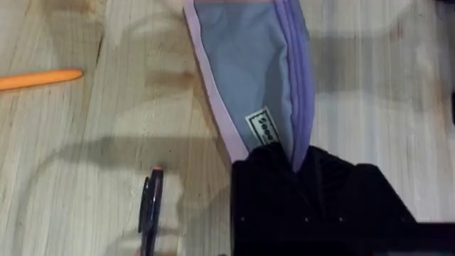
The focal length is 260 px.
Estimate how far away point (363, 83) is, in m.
0.298
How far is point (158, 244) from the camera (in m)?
0.226
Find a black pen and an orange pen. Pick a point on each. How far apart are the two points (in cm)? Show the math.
Black pen: at (151, 212), depth ≈ 22.5 cm
Orange pen: at (39, 78), depth ≈ 22.1 cm
Difference in the image plane ≈ 15.0 cm
Depth difference = 22.5 - 22.1 = 0.4 cm
Straight-line distance = √(difference in the image plane² + depth difference²) = √(15.0² + 0.4²) = 15.0 cm
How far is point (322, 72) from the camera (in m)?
0.289
